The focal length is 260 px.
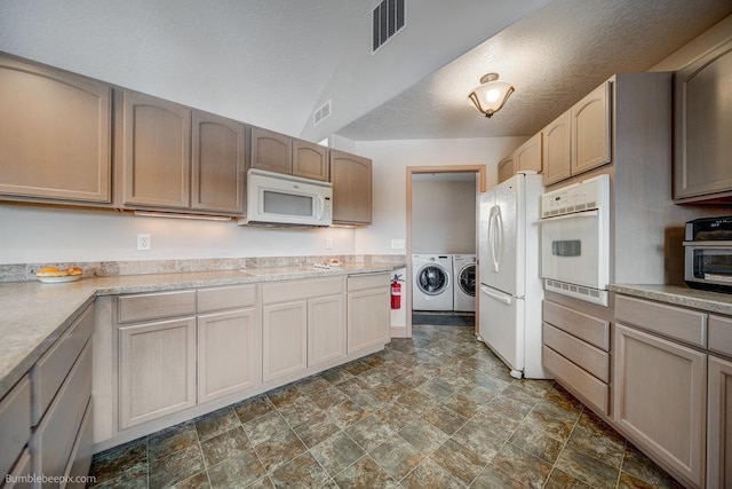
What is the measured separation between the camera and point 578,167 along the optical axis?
1827 millimetres

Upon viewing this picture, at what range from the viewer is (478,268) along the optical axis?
3.00 m

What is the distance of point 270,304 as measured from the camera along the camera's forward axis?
193 cm

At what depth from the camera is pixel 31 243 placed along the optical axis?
161 centimetres

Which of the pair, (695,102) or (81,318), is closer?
(81,318)

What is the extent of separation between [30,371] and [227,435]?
1176 millimetres

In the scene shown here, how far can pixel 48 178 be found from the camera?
1.45 meters

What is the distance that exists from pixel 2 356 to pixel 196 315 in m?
1.08

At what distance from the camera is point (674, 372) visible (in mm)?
1234

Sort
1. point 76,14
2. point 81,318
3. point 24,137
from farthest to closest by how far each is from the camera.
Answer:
point 76,14, point 24,137, point 81,318

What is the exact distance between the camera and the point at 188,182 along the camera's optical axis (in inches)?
72.9

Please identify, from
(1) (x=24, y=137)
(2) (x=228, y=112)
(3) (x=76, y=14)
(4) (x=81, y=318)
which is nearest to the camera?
(4) (x=81, y=318)

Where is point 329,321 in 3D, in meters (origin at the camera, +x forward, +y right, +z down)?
(2.28, -0.31, 0.67)

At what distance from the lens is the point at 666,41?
1.67 m

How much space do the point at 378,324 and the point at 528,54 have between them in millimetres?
2465

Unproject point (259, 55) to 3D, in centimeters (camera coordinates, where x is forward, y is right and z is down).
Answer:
(260, -106, -187)

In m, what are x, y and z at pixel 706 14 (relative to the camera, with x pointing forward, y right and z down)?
(1.48, 1.91, -1.29)

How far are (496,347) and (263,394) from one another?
2110 millimetres

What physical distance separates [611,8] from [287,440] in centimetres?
301

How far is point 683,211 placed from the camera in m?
1.55

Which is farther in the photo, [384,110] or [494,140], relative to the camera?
[494,140]

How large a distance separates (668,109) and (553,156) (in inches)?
24.7
